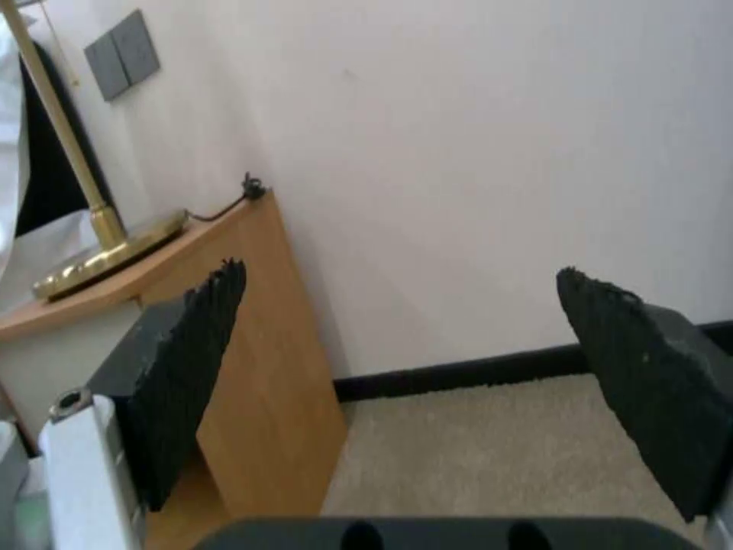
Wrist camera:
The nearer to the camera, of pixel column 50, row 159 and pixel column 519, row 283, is pixel column 519, row 283.
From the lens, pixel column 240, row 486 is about 54.4 cm away.
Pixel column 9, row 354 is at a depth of 54.6 cm.
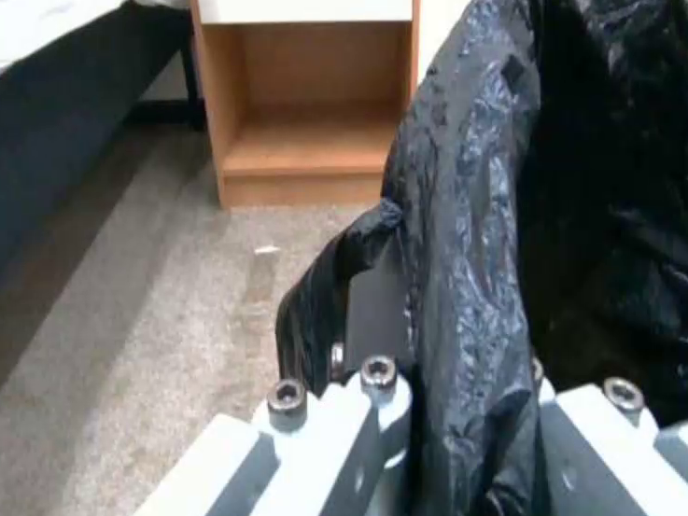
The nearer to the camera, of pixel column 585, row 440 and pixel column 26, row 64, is pixel column 585, row 440.
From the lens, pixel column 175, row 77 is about 125.5 cm away.
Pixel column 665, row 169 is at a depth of 17.9 cm.
